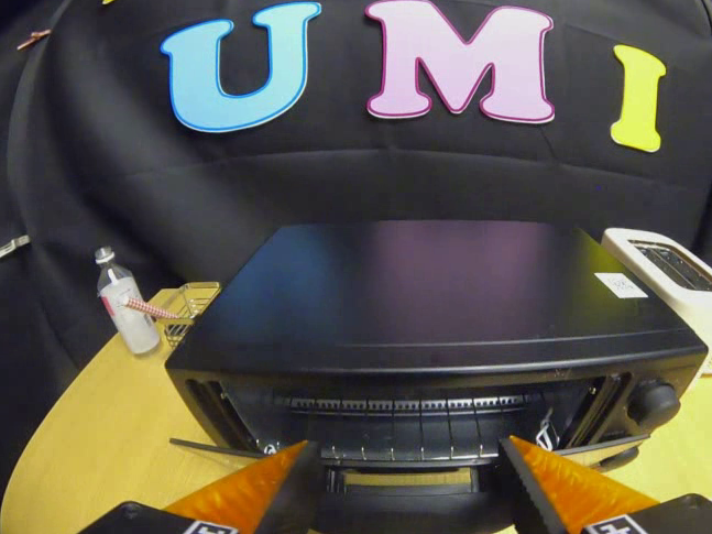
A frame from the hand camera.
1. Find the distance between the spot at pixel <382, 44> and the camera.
0.559 meters
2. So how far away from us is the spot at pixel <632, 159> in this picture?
0.591 meters
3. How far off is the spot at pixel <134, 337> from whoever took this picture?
0.439 meters
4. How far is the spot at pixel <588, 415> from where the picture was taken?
0.175 meters
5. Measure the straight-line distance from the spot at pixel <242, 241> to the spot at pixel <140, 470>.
0.549 meters
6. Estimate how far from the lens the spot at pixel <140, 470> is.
0.271 meters
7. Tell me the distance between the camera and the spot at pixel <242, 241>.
0.733 meters
